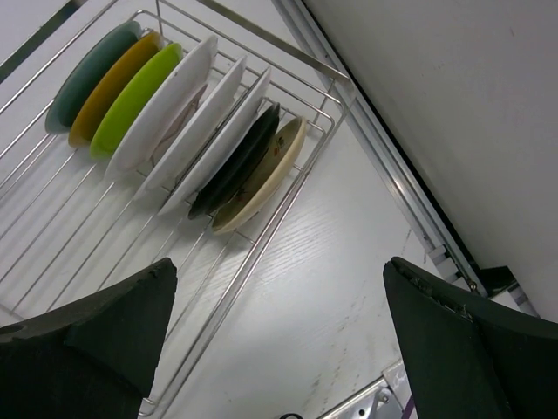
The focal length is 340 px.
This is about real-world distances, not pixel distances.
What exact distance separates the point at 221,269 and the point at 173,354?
105 mm

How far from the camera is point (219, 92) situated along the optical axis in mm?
283

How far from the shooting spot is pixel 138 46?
30.6cm

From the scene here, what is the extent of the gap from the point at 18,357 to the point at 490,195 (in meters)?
0.48

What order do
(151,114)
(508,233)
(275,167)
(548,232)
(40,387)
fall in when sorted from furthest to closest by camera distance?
1. (508,233)
2. (548,232)
3. (275,167)
4. (151,114)
5. (40,387)

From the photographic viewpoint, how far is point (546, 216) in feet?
1.20

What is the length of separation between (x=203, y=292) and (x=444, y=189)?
35.9 centimetres

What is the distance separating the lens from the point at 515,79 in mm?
328

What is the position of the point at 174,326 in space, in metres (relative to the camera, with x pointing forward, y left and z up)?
(0.379, 0.115, -0.129)

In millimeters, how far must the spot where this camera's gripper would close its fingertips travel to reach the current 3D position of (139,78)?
238

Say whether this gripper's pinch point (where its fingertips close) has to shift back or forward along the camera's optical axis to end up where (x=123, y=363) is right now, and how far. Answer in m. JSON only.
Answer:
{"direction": "back", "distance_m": 0.050}

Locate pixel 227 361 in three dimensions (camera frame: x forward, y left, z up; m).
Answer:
(0.377, 0.056, -0.167)

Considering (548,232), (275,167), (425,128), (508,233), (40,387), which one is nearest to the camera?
(40,387)

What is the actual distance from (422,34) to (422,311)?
40.4 cm

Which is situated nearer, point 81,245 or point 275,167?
point 275,167

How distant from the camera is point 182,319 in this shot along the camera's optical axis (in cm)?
38.3

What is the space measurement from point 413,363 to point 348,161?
1.187ft

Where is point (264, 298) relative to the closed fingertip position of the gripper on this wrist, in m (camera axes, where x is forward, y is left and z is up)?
(0.252, 0.014, -0.079)

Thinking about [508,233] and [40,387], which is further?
[508,233]

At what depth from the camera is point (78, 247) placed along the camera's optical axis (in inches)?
15.32

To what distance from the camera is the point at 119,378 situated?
0.10m

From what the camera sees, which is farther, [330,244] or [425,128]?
[425,128]

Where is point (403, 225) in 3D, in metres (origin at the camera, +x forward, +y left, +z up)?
(0.439, -0.163, -0.018)

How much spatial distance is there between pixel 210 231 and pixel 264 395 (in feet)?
0.64

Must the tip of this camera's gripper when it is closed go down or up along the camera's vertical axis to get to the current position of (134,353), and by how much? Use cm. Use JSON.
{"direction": "down", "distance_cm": 2.1}

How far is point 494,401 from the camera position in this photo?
71 mm

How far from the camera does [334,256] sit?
1.374 feet
